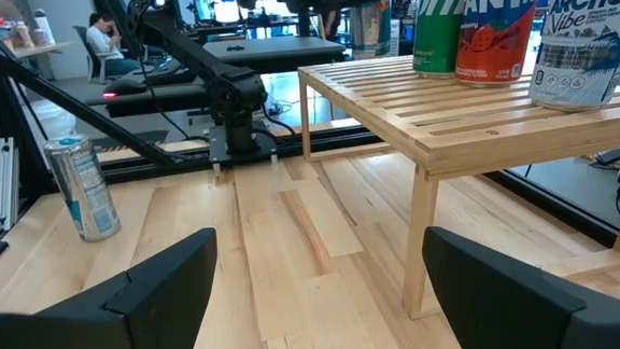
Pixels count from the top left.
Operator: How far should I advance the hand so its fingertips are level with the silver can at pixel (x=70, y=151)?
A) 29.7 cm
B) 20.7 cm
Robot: A
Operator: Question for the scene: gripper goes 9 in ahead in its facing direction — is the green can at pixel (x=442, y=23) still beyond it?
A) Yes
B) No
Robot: A
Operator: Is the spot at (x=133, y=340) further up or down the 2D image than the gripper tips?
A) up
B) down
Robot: B
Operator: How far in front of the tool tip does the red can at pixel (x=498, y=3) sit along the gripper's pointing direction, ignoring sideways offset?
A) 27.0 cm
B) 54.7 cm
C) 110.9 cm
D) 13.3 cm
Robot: A
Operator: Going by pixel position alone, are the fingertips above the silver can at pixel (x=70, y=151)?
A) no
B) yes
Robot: A
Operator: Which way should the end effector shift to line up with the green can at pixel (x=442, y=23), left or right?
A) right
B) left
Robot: A
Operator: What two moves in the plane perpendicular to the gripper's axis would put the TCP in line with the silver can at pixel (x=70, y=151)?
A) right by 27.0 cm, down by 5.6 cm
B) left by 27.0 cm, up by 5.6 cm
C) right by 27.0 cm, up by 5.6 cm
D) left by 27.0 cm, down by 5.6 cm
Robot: D
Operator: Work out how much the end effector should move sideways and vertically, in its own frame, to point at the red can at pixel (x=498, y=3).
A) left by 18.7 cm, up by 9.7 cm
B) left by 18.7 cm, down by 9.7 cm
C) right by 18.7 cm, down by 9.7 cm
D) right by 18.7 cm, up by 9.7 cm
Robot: D
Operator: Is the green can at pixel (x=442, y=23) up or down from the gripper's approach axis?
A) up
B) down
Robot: A
